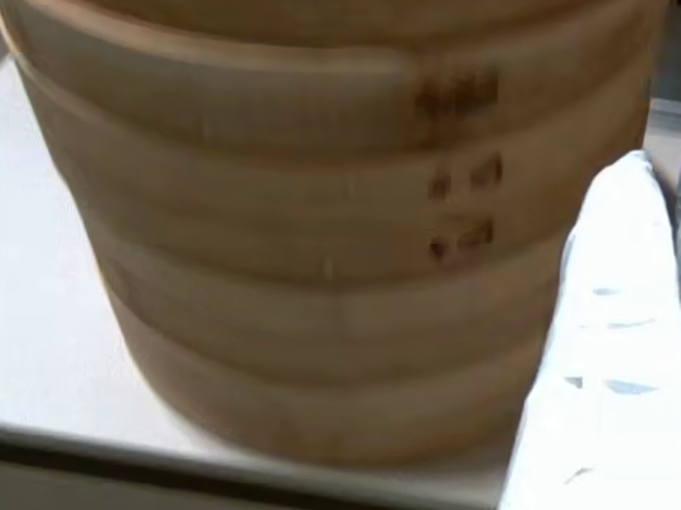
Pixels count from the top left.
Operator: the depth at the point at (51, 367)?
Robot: 50.5 centimetres
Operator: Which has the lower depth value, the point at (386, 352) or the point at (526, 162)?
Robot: The point at (526, 162)
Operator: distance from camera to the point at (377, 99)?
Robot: 28.8 centimetres
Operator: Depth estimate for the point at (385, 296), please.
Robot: 35.0 centimetres
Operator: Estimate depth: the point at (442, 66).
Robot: 28.3 centimetres
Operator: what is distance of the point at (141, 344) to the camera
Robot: 44.0 centimetres
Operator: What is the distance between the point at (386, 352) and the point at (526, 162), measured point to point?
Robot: 9.7 centimetres
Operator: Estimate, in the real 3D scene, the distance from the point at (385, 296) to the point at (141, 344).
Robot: 13.3 centimetres
